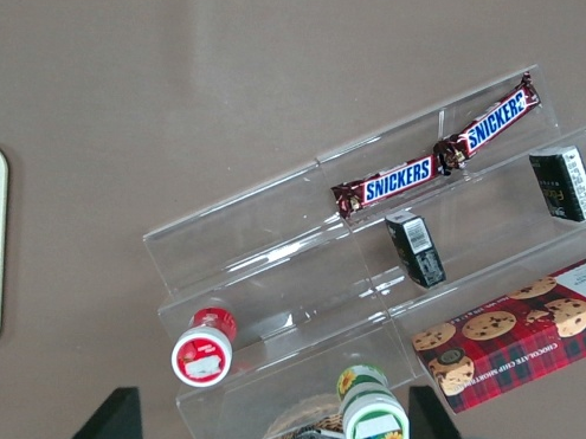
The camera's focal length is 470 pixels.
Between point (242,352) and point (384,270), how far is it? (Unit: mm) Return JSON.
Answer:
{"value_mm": 203}
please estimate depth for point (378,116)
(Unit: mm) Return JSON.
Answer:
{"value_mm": 565}
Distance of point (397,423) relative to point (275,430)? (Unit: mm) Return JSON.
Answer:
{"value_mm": 176}
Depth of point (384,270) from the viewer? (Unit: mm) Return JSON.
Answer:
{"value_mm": 586}
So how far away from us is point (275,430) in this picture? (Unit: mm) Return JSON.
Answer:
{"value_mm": 467}
